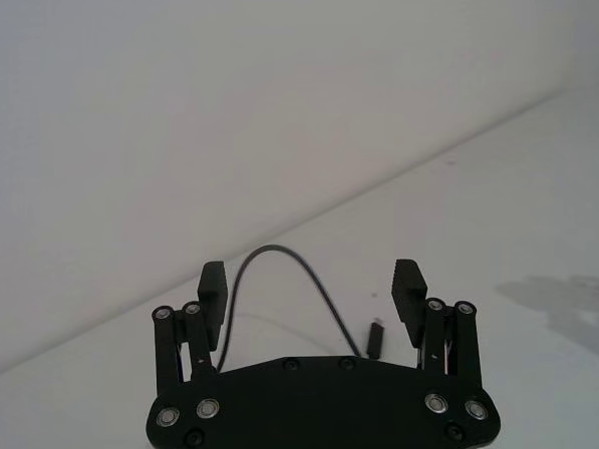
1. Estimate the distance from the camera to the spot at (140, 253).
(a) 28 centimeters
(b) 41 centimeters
(b)
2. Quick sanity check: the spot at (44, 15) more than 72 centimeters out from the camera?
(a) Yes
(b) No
(b)
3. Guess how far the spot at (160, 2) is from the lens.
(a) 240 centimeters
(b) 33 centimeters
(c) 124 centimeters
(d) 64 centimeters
(b)
